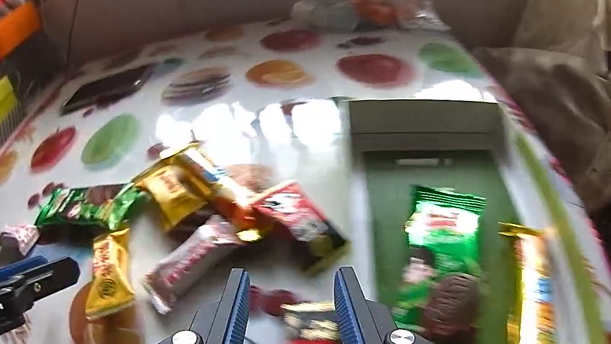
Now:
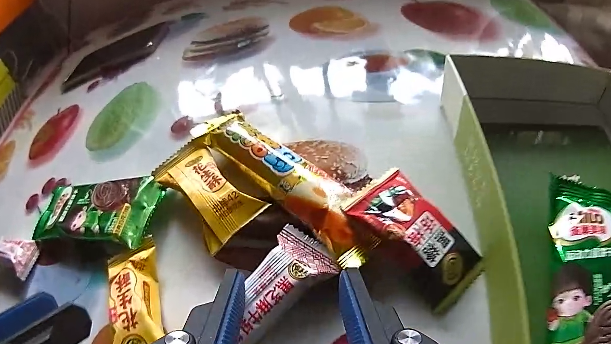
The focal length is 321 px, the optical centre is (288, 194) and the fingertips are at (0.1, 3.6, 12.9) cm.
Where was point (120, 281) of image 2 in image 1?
[102, 247]
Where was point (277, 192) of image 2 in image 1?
[210, 194]
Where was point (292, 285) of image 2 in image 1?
[212, 248]
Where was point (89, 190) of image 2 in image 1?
[83, 191]
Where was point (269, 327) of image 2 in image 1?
[200, 275]
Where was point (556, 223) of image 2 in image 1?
[412, 218]
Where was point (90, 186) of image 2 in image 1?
[84, 188]
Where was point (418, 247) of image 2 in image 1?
[292, 228]
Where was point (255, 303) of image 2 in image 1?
[187, 258]
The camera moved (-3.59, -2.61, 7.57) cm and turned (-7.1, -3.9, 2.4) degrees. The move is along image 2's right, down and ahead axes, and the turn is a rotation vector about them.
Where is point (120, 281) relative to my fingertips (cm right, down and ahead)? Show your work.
Same point in image 1: (102, 247)
Lens distortion: large, but it has little effect on this depth
With the camera's turn undone = (102, 247) rotated by (7.1, 3.9, -2.4) degrees = (134, 212)
Shift in y = 212 - 281 = -69 px
Pixels from centre = 212 - 194 = 18 px
Depth = (focal length · move down - pixels from centre · move ahead) / shift = (321 · (-2.61) - 18 · 7.57) / (-69) = (-837.81 - 136.26) / (-69) = -974.07 / (-69) = 14.1 cm
Right of the camera ≈ -8.5 cm
Down from the camera ≈ 4.4 cm
Offset = (right, down, depth) - fingertips = (-8.5, 4.4, 14.1) - (0.1, 3.6, 12.9) = (-8.6, 0.8, 1.2) cm
Between the fingers? no
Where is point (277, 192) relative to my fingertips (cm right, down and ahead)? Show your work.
Same point in image 1: (210, 194)
Lens distortion: small
With the camera's turn undone = (210, 194) rotated by (7.1, 3.9, -2.4) degrees = (232, 157)
Shift in x = 232 - 277 = -45 px
Pixels from centre = 232 - 288 = -56 px
Depth = (focal length · move right - pixels from centre · move ahead) / shift = (321 · (-3.59) - (-56) · 7.57) / (-45) = (-1152.39 - (-423.92)) / (-45) = -728.47 / (-45) = 16.2 cm
Right of the camera = (x - centre x) · depth / focal length = (277 - 288) · 16.2 / 321 = -0.6 cm
Down from the camera = (y - centre y) · depth / focal length = (192 - 194) · 16.2 / 321 = -0.1 cm
Offset = (right, down, depth) - fingertips = (-0.6, -0.1, 16.2) - (0.1, 3.6, 12.9) = (-0.7, -3.7, 3.3) cm
Between the fingers? no
